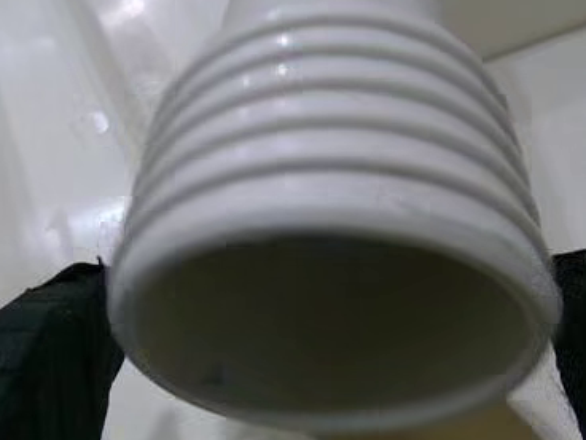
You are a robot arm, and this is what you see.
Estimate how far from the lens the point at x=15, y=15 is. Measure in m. 0.238m.
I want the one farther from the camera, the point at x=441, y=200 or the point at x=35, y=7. The point at x=35, y=7.
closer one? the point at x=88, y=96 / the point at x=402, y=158 The point at x=402, y=158.
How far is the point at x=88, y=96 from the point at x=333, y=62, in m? 0.156m.
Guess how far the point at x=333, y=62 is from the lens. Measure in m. 0.071m.
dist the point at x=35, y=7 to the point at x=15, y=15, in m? 0.008m.
